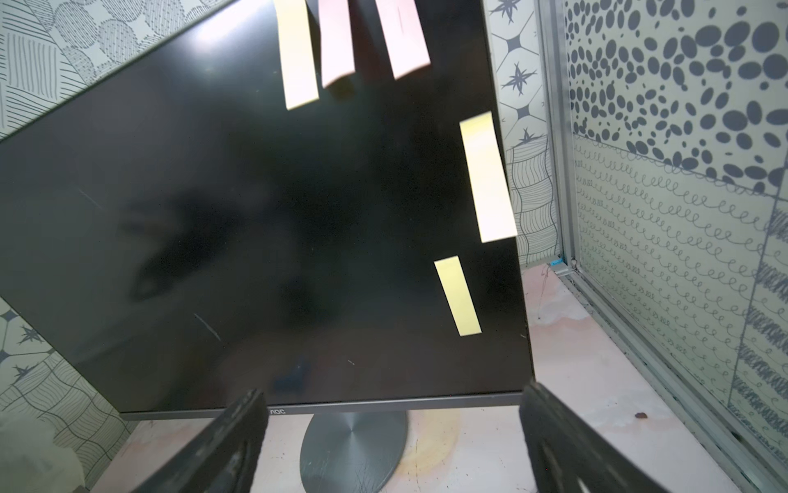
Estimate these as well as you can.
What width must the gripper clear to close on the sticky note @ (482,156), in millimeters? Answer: 19 mm
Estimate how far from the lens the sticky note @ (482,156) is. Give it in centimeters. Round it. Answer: 17 cm
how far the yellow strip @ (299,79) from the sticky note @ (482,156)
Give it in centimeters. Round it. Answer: 11 cm
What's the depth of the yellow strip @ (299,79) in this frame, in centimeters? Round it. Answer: 15 cm
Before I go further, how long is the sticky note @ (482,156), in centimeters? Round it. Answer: 7 cm
